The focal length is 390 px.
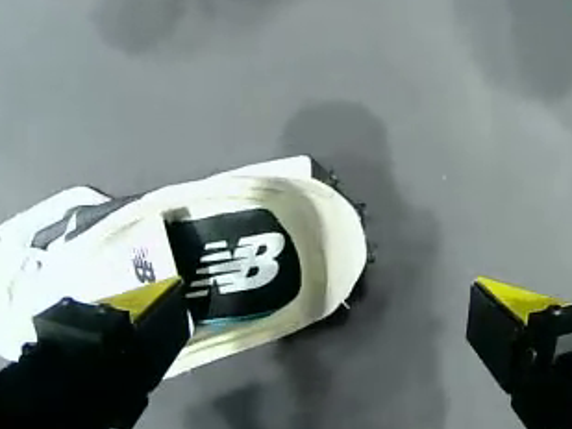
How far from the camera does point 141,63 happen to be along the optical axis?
0.795ft

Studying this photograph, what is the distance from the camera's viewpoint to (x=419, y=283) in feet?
0.827

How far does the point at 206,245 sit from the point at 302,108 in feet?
0.347

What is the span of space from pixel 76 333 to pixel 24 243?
0.557 feet

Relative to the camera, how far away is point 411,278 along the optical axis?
252 millimetres

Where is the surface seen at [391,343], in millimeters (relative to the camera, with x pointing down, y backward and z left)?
(91, -256, -69)

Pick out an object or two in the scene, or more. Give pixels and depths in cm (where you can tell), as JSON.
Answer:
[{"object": "shoe", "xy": [165, 267]}, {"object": "printed insole", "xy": [232, 263], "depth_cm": 20.7}]

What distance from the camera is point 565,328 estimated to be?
5.9cm

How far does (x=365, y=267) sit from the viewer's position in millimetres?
252

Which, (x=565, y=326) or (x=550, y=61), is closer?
(x=565, y=326)

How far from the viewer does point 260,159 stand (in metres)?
0.246

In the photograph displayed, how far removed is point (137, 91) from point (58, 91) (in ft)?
0.227

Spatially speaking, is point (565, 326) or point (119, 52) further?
point (119, 52)

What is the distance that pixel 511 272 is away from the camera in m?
0.251

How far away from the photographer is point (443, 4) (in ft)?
0.768

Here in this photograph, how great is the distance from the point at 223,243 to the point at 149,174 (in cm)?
8.1

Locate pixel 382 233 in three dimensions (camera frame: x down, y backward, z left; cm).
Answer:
(1.3, -24.9, -6.2)
